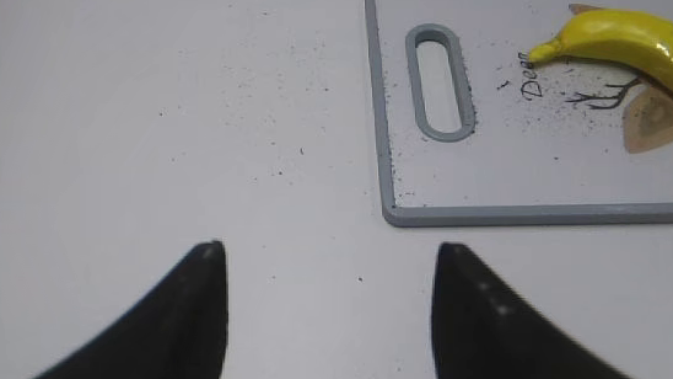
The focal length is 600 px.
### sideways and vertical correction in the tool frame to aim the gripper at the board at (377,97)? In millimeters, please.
38 millimetres to the right and 57 millimetres down.

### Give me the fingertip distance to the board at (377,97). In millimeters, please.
314 millimetres.

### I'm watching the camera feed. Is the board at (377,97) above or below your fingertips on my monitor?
Above.

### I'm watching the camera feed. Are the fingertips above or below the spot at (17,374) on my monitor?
Above.

